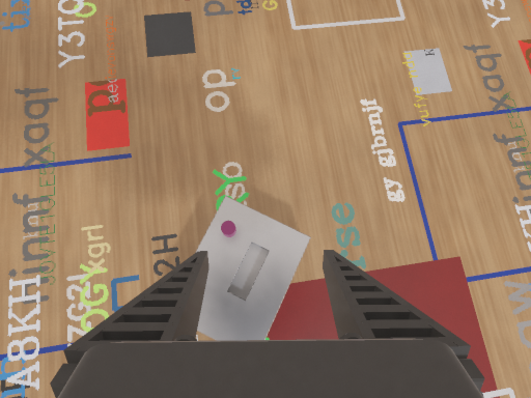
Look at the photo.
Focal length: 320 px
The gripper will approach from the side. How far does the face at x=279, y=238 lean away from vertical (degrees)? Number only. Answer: 90
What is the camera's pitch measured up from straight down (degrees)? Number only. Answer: 14
